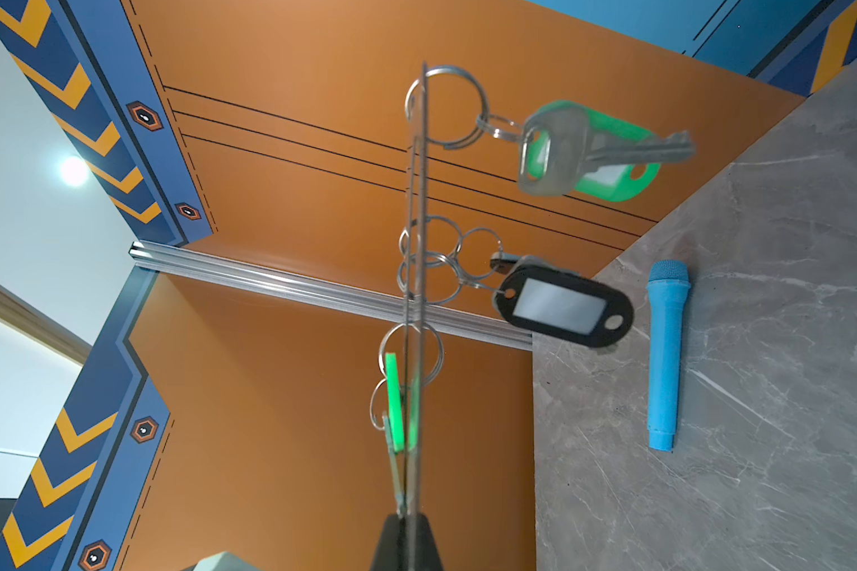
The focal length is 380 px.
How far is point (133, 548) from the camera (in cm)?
64.7
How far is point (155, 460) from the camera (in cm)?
70.4
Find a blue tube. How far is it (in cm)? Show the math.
Position in the image: (665, 352)
Opposite edges: (669, 260), (669, 450)
Size in pixels = 450 - 260 = 190 px
Physical size ≈ 23.1 cm
Depth = focal length × physical size / size in pixels = 380 × 23.1 / 190 = 46.2 cm
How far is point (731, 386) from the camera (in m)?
0.425
